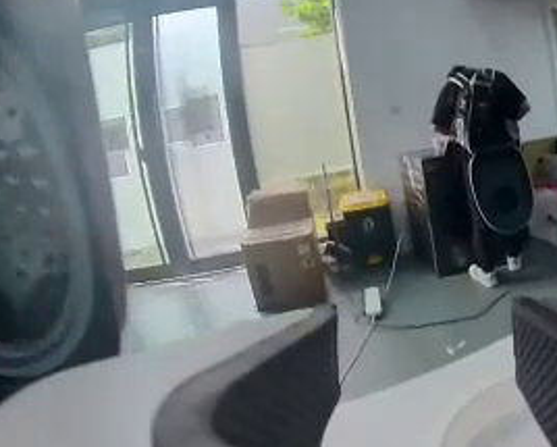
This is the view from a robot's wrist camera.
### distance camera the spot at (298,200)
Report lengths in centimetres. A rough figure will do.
The camera is 248 centimetres from the spot at (298,200).

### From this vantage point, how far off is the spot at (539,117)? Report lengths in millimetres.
I'd say 2257 millimetres.

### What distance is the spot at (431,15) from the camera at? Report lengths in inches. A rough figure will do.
84 inches, roughly.

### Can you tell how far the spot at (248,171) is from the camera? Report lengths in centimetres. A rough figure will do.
294 centimetres, roughly.

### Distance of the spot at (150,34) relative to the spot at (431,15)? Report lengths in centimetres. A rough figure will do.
Roughly 257 centimetres in a straight line.

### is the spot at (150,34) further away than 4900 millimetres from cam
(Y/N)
N

